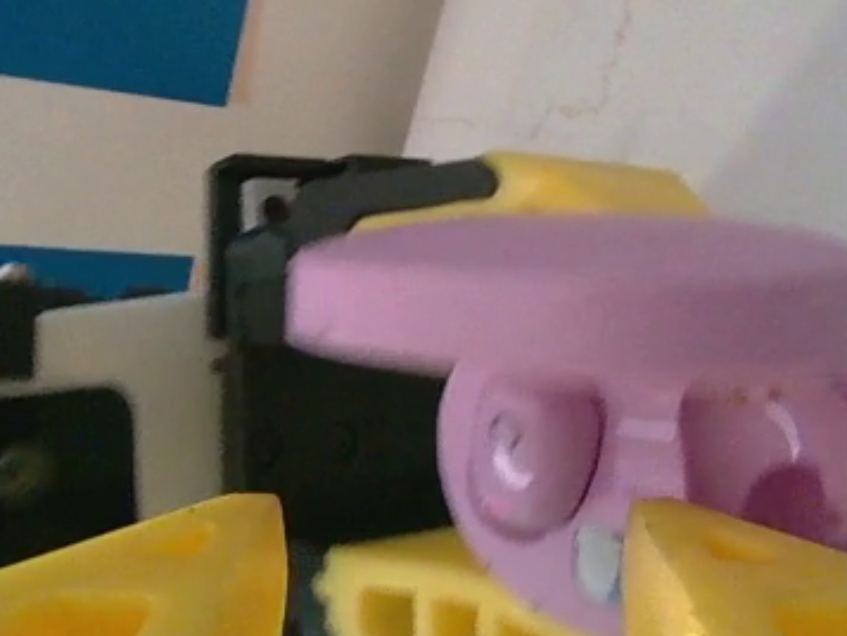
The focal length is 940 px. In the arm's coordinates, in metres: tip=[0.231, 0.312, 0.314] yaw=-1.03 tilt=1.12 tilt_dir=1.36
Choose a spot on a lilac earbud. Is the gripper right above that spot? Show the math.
Lilac earbud: pixel (532, 461)
Going straight down, the gripper lands at: (593, 526)
Offset right in the image ≈ -0.004 m
Offset up in the image ≈ 0.006 m
Image right, in the arm's axes = (cos(yaw), sin(yaw)) = (cos(-1.03), sin(-1.03)) = (0.515, -0.857)
Image up, in the arm's axes = (-sin(yaw), cos(yaw)) = (0.857, 0.515)
Move = offset right × image right + offset up × image up = -0.004 × (0.515, -0.857) + 0.006 × (0.857, 0.515) = (0.003, 0.007) m
Goal = tip + move = (0.231, 0.312) + (0.003, 0.007) = (0.234, 0.319) m
Length of the move = √(0.003² + 0.007²) = 0.008 m
Lined up (within 0.02 m)? 0.008 < 0.02, so yes
